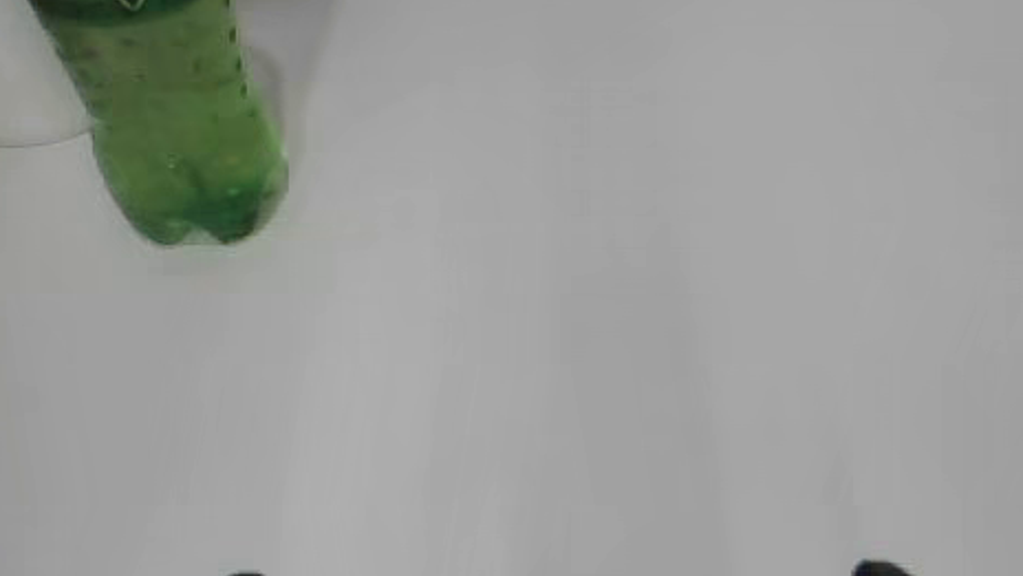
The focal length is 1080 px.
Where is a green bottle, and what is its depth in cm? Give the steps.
Position in the image: (181, 160)
Opposite edges: (87, 105), (238, 41)
Span in the image = √((238 − 87)² + (105 − 41)²) = 164 px
Actual span ≈ 4.4 cm
Depth = focal length × actual span / span in the image = 1080 × 4.4 / 164 = 29.0 cm
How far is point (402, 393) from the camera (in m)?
0.31
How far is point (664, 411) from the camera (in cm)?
31.0
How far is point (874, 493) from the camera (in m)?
0.29
